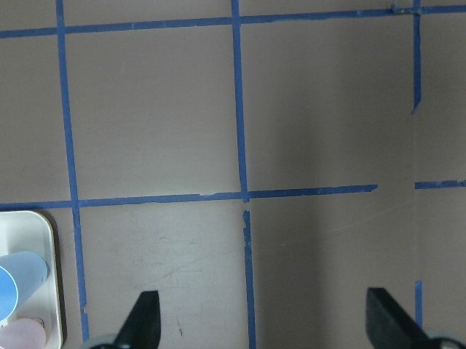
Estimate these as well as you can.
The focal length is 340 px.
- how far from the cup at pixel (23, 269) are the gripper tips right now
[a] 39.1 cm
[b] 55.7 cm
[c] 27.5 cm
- [a] 39.1 cm
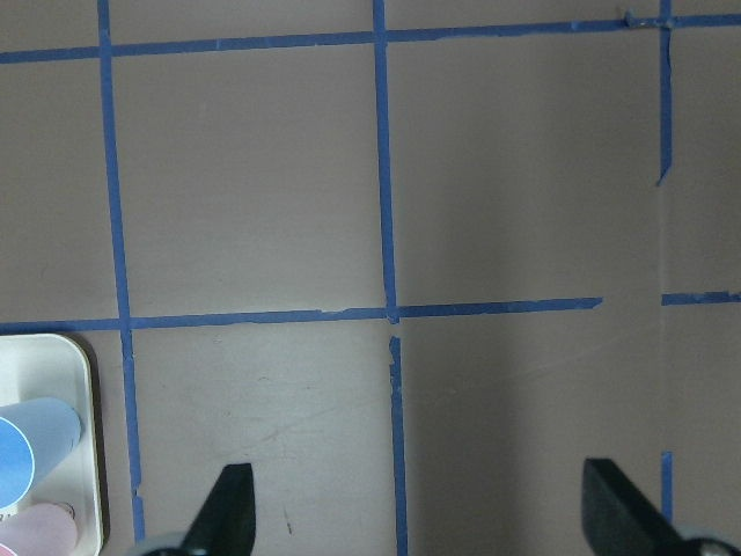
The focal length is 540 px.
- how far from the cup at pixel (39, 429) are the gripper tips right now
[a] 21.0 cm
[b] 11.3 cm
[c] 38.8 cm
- [c] 38.8 cm
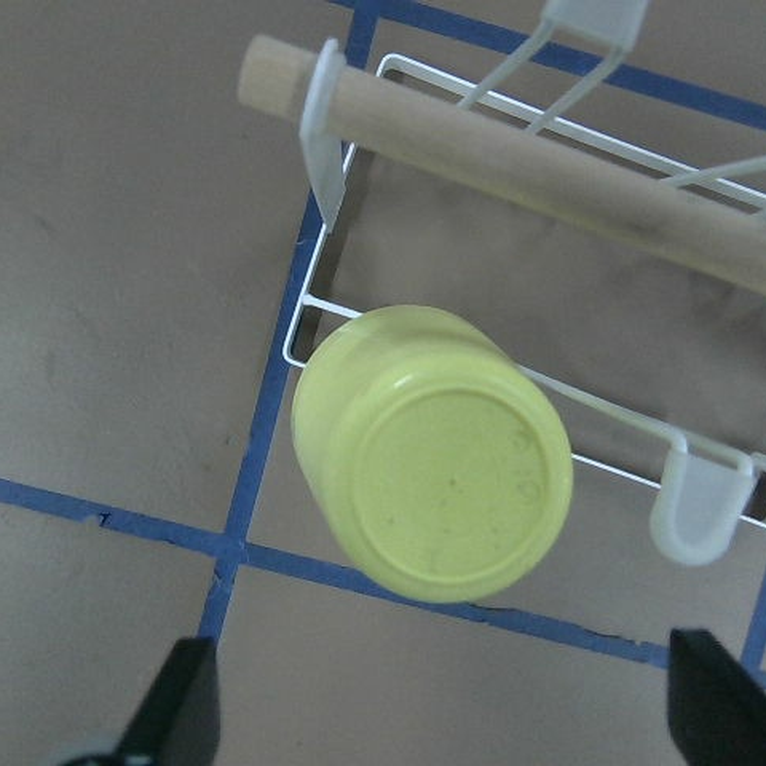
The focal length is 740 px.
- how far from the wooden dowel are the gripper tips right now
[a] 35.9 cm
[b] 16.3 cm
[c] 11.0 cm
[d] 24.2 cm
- [c] 11.0 cm
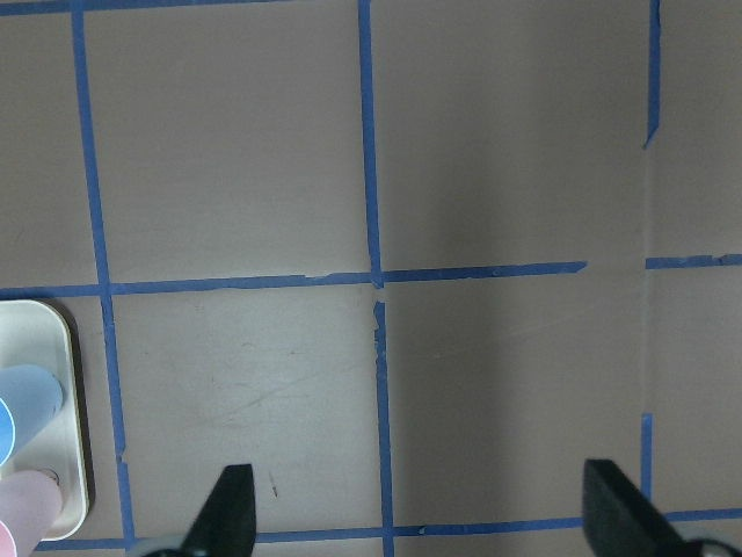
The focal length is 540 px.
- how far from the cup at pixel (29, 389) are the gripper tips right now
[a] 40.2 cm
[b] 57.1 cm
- [a] 40.2 cm
